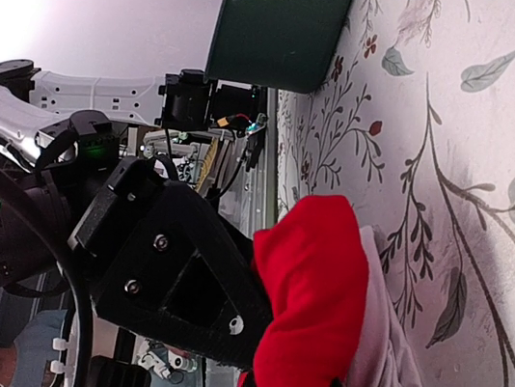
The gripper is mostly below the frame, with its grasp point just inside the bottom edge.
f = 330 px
Relative to my fingertips, how far to the side is the flower-printed table cover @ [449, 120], in centimetres?
Answer: right by 4.6 cm
What left/right and up/down correction puts the green tray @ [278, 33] dead ahead of the jaws, in centimetres?
Answer: left by 0.6 cm, up by 11.3 cm
Hey, is the hand aimed at the red cloth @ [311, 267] to within about 5 cm?
Answer: yep
i need the depth for the red cloth
Report lengths in centimetres.
Answer: 8.6 cm
If we only count the gripper's forward direction, how far is the green tray from the fingertips, in centimetres?
Answer: 16.4 cm
vertical distance from gripper axis to the flower-printed table cover (tool frame), in centimetres?
Answer: up by 7.6 cm
How far ahead along the tool axis is the flower-printed table cover from the TCP, in centimetres?
Answer: 2.5 cm
